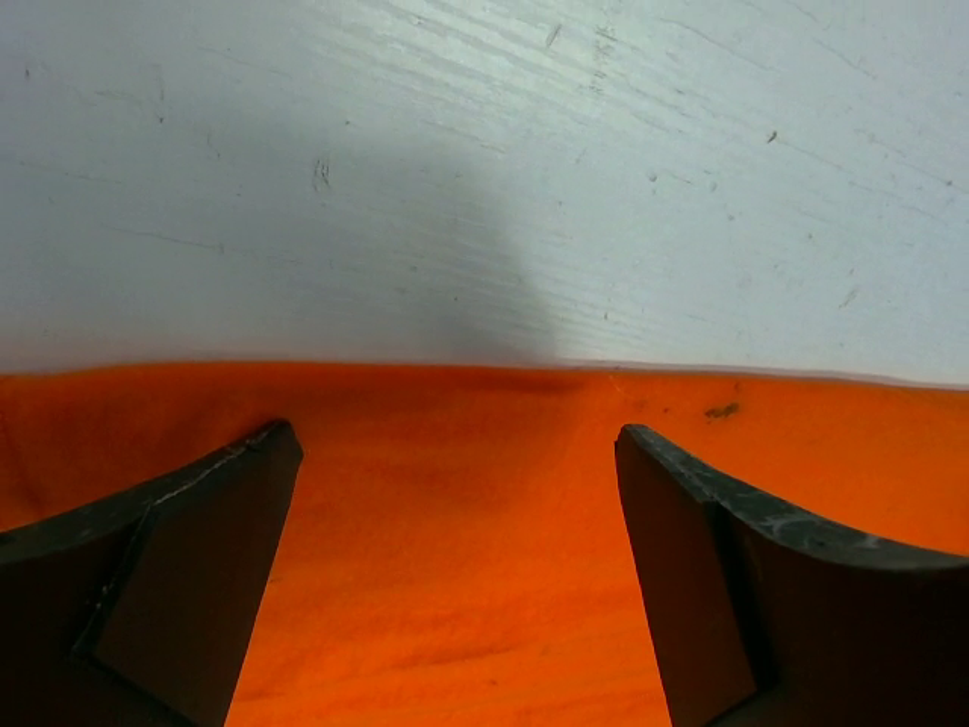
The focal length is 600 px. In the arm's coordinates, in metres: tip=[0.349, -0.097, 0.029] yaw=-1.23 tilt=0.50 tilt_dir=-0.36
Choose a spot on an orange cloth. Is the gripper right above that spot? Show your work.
Orange cloth: at (451, 583)
Going straight down, the gripper lands at: (437, 408)
Gap right in the image ≈ 0.002 m
Gap up in the image ≈ -0.066 m
Image right, in the arm's axes = (cos(yaw), sin(yaw)) = (cos(-1.23), sin(-1.23)) = (0.334, -0.942)
Image up, in the arm's axes = (-sin(yaw), cos(yaw)) = (0.942, 0.334)
Move = gap right × image right + gap up × image up = 0.002 × (0.334, -0.942) + (-0.066) × (0.942, 0.334) = (-0.062, -0.024) m
New position = tip + move = (0.349, -0.097) + (-0.062, -0.024) = (0.287, -0.121) m
Distance to move = √((-0.062)² + (-0.024)²) = 0.066 m
Lined up (within 0.02 m)? 0.066 ≥ 0.02, so no
